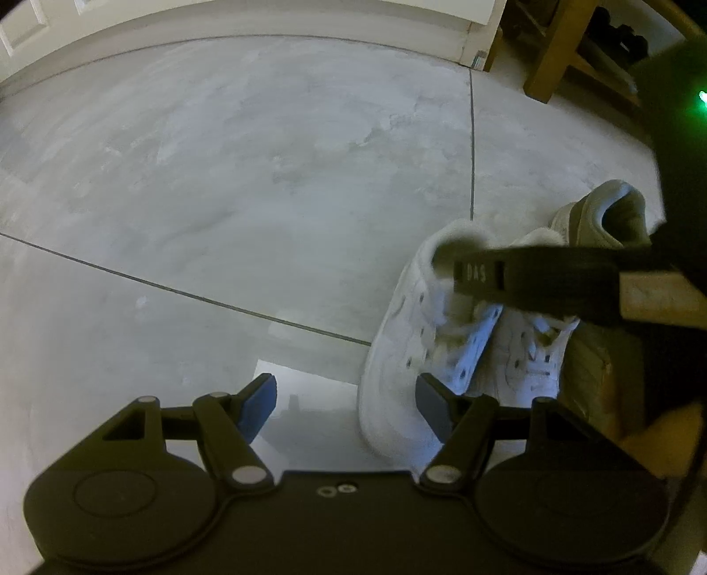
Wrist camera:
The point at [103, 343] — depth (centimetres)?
About 19.4 cm.
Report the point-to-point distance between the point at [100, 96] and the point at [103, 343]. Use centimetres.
About 40.4 cm.
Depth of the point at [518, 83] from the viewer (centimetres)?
About 35.5 cm.
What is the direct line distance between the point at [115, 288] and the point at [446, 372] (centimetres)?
About 24.1 cm.
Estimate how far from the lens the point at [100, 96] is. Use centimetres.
About 31.4 cm.
